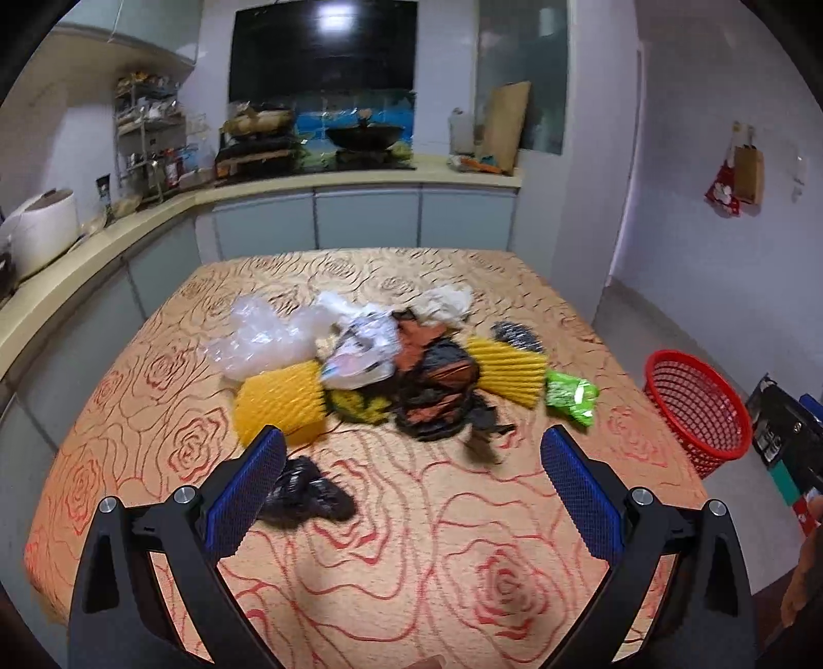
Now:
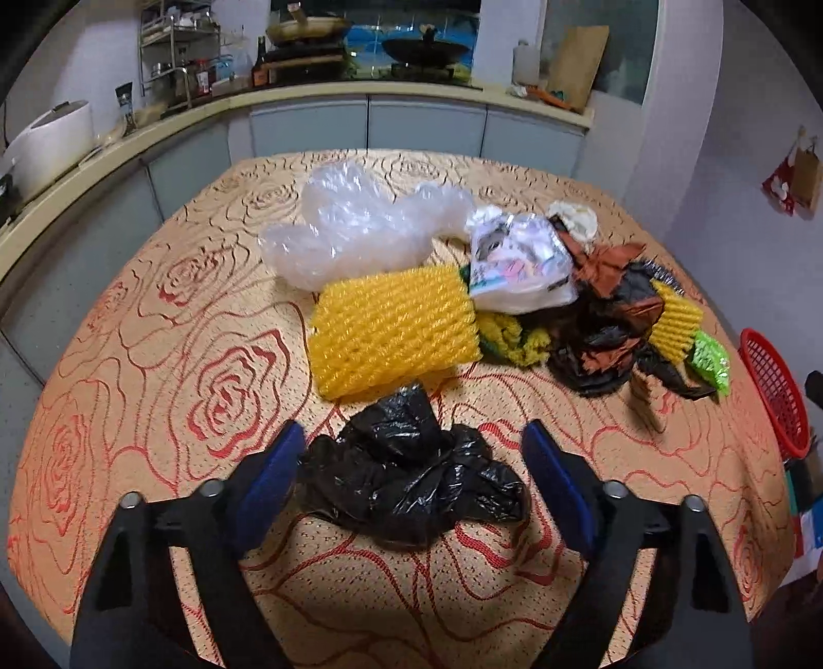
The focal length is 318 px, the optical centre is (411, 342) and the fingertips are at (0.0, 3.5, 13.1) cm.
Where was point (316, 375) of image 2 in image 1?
[238, 433]
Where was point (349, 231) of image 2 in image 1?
[256, 343]
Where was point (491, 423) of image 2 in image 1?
[343, 460]
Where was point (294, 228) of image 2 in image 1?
[224, 342]
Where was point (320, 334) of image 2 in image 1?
[238, 408]
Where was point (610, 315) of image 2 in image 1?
[422, 381]
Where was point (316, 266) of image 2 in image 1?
[238, 367]
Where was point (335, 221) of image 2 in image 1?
[248, 336]
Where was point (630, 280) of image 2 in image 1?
[438, 353]
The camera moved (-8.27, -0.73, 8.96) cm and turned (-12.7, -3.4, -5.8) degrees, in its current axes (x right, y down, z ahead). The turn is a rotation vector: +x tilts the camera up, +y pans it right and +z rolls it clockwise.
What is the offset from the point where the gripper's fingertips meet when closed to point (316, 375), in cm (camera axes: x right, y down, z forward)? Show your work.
Same point in image 1: (238, 433)
Lens distortion: too large to triangulate
Depth ≈ 14.1 cm
Right of the camera ≈ -4.4 cm
Down from the camera ≈ 1.5 cm
Offset = (right, down, depth) − fingertips = (-4.4, 1.5, 14.1) − (0.0, 3.5, 13.1) = (-4.4, -2.0, 1.0) cm
Would closing now pinch that exact spot? no
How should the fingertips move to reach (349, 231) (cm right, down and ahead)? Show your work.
Same point in image 1: (256, 343)
Lens distortion: too large to triangulate
Depth ≈ 16.1 cm
Right of the camera ≈ -3.3 cm
Down from the camera ≈ -5.9 cm
Offset = (right, down, depth) − fingertips = (-3.3, -5.9, 16.1) − (0.0, 3.5, 13.1) = (-3.3, -9.4, 3.0) cm
Would closing now pinch that exact spot? no
